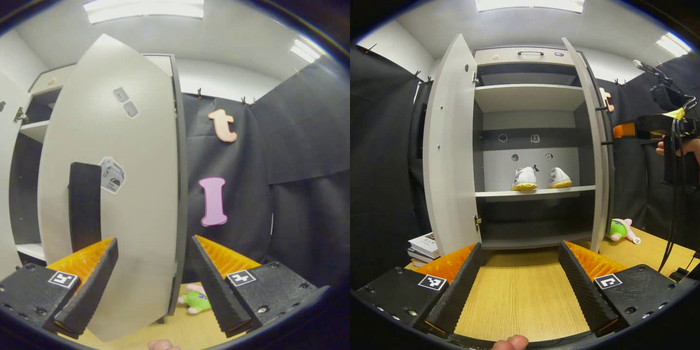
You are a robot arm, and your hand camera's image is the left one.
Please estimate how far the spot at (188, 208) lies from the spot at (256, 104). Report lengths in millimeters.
1059 mm

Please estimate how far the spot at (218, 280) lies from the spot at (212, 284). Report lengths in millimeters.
11 mm

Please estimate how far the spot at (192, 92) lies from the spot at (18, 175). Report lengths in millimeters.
1253 mm

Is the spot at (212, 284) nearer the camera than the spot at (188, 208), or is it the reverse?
the spot at (212, 284)

